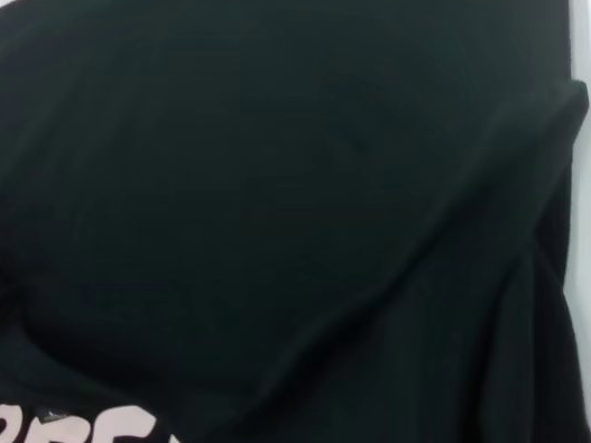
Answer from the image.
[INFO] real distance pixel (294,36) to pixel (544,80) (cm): 13
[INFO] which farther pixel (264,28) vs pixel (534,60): pixel (264,28)
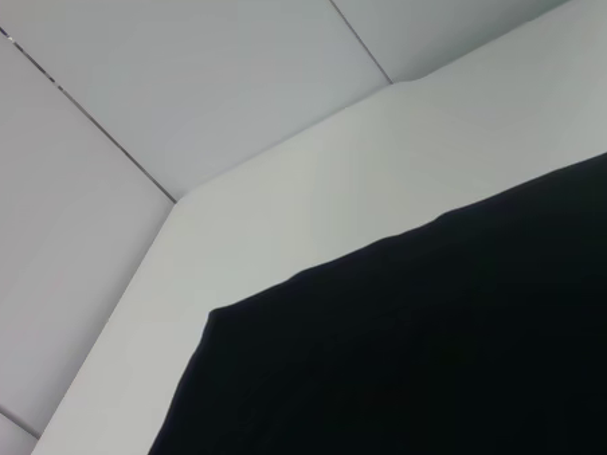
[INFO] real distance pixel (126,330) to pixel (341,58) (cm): 42
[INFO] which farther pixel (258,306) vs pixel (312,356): pixel (258,306)
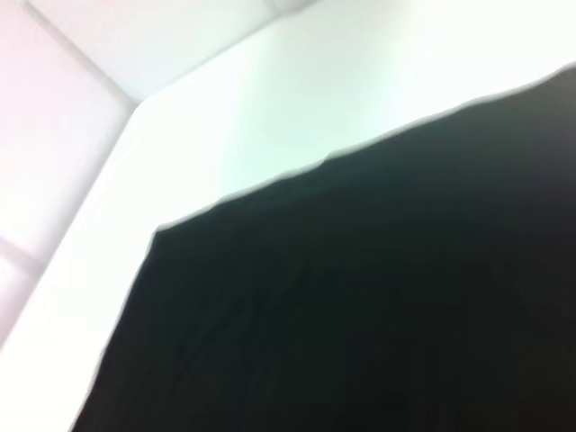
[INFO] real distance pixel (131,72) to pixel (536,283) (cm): 95
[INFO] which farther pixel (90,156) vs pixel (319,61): pixel (90,156)
